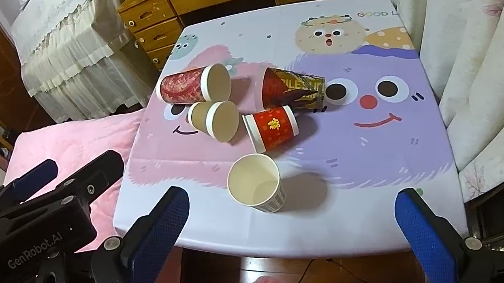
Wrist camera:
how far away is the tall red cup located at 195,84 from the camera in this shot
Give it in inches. Approx. 20.2 inches.
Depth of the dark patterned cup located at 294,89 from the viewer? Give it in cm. Approx. 47.5 centimeters.
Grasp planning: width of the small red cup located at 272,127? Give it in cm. Approx. 9.0 centimeters.
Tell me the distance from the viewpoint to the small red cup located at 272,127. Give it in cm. Approx. 44.5 centimeters.
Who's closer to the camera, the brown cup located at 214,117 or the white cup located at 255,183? The white cup.
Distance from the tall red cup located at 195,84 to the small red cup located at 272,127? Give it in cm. Approx. 20.7 centimeters.
